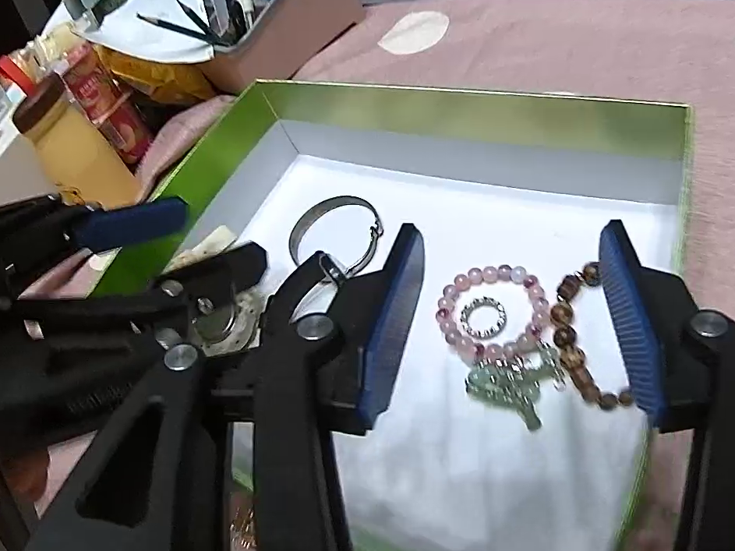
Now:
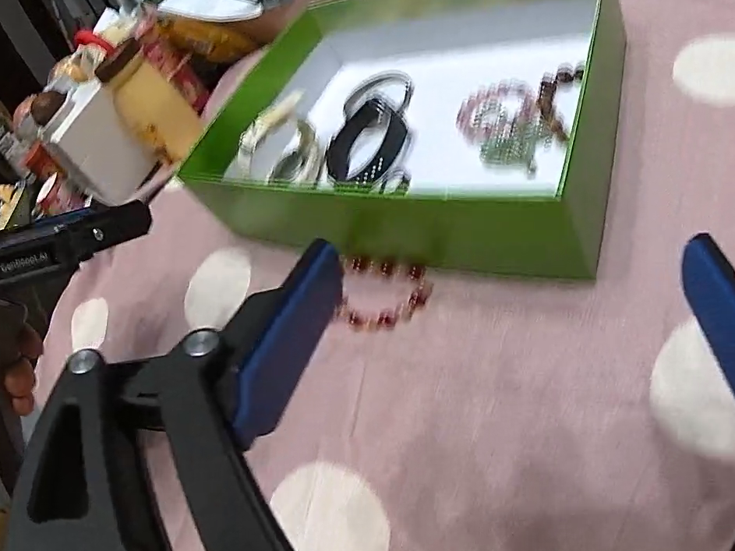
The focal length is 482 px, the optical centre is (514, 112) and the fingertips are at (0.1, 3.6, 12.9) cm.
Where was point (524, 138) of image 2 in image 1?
[530, 372]
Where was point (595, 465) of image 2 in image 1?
out of view
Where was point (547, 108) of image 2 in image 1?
[565, 329]
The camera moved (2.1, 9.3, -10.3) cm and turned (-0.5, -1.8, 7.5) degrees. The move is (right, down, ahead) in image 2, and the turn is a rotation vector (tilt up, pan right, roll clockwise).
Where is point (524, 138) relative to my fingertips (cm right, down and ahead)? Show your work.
Same point in image 1: (530, 372)
Lens distortion: too large to triangulate
Estimated depth ≈ 29.3 cm
Right of the camera = (x − centre x) × depth / focal length = (524 − 514) × 29.3 / 482 = 0.6 cm
Down from the camera = (y − centre y) × depth / focal length = (138 − 112) × 29.3 / 482 = 1.6 cm
From the fingertips = (right, down, depth) − fingertips = (0.6, 1.6, 29.3) − (0.1, 3.6, 12.9) = (0.5, -2.0, 16.4) cm
Is that point where the fingertips would close? no
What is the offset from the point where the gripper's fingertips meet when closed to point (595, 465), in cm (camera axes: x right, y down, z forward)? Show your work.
Same point in image 1: out of view, so can't triangulate
Estimated depth ≈ 15.3 cm
Right of the camera ≈ 3.3 cm
Down from the camera ≈ 14.2 cm
From the fingertips = (right, down, depth) − fingertips = (3.3, 14.2, 15.3) − (0.1, 3.6, 12.9) = (3.2, 10.6, 2.4) cm
Is that point where the fingertips would close? no
